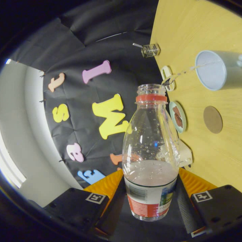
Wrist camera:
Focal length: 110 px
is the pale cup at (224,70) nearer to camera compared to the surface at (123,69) Yes
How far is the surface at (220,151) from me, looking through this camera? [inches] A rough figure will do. About 9 in
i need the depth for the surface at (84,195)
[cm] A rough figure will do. About 7 cm
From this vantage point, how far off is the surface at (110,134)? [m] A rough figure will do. About 0.96 m
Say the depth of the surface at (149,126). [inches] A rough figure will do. About 4 in
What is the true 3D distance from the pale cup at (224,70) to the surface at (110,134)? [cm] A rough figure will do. About 93 cm
